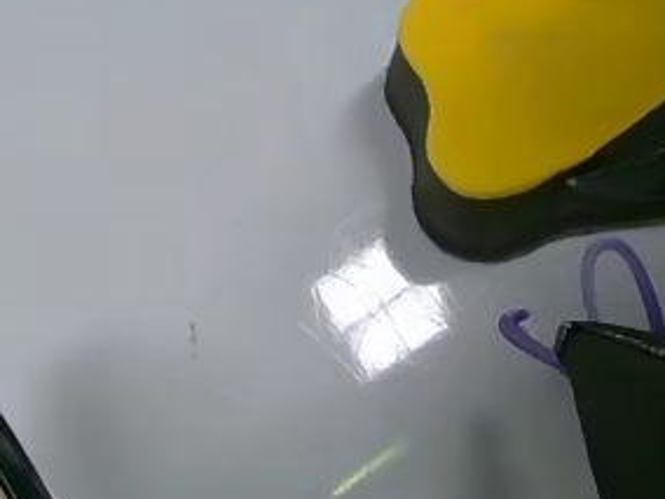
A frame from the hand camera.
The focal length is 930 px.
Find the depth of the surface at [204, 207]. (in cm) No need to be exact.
That's 14cm.

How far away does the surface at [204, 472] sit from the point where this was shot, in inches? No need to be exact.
Estimated at 5in.

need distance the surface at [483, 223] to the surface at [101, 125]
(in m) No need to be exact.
Roughly 0.06m.

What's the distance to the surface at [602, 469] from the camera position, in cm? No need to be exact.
10cm.

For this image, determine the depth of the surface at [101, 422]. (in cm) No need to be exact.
Roughly 12cm from the viewpoint.

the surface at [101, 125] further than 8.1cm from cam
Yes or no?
Yes.

